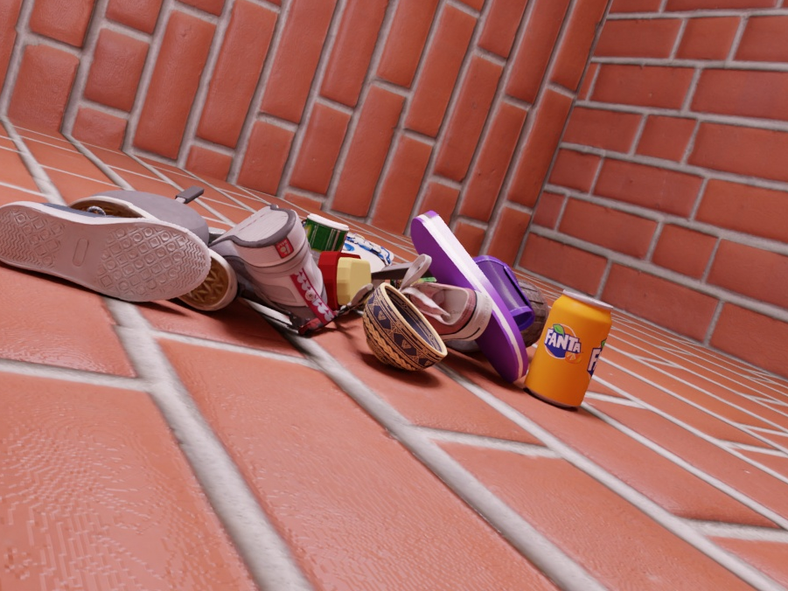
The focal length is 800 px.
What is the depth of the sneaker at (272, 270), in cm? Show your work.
Edges: (245, 218), (319, 328)
Physical size across the line of sight ~ 15.9 cm
Size in the image = sqrt((319 - 245)**2 + (328 - 218)**2) = 133 px
Depth = focal length * physical size / size in the image = 800 * 15.9 / 133 = 95.6 cm
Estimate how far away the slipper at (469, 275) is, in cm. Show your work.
Edges: (420, 214), (523, 375)
Physical size across the line of sight ~ 26.3 cm
Size in the image = sqrt((523 - 420)**2 + (375 - 214)**2) = 191 px
Depth = focal length * physical size / size in the image = 800 * 26.3 / 191 = 110.2 cm
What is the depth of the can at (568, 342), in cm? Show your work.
Edges: (589, 296), (548, 402)
Physical size across the line of sight ~ 15.0 cm
Size in the image = sqrt((589 - 548)**2 + (402 - 296)**2) = 114 px
Depth = focal length * physical size / size in the image = 800 * 15.0 / 114 = 105.3 cm
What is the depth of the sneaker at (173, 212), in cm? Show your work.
Edges: (98, 193), (229, 304)
Physical size across the line of sight ~ 20.2 cm
Size in the image = sqrt((229 - 98)**2 + (304 - 193)**2) = 172 px
Depth = focal length * physical size / size in the image = 800 * 20.2 / 172 = 94.0 cm
